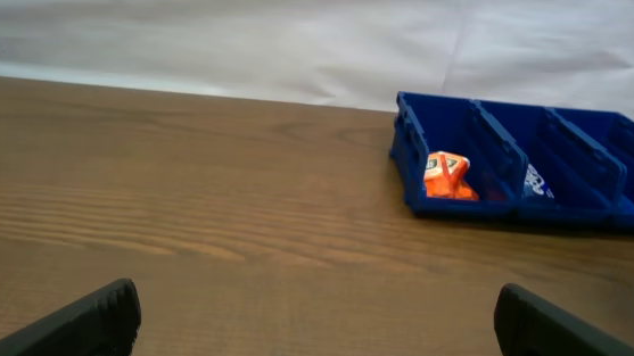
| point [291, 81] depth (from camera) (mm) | 589 |
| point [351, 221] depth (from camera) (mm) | 377 |
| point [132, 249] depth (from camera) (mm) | 316 |
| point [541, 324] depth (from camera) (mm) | 75 |
